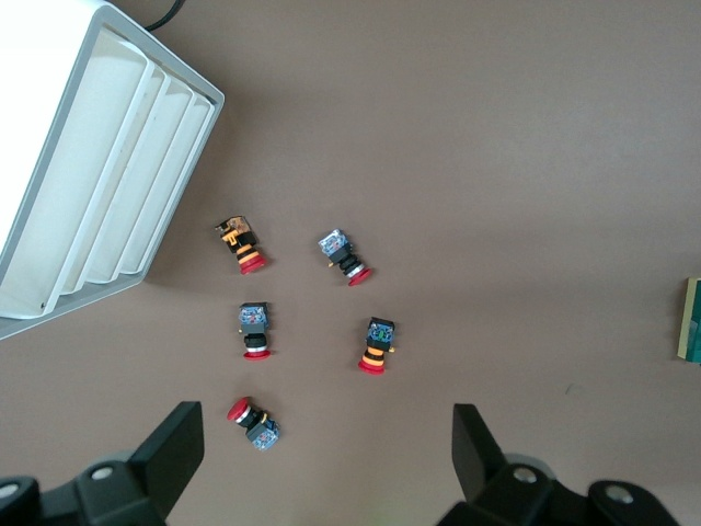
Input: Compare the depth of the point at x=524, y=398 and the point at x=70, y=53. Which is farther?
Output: point at x=524, y=398
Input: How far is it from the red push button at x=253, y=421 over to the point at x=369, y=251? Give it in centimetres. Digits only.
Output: 30.4
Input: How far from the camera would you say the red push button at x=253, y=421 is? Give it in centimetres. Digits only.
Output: 62.6
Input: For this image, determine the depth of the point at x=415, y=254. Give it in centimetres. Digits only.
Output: 60.5
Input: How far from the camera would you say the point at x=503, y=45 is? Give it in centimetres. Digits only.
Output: 56.0
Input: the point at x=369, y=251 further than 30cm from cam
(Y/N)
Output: Y
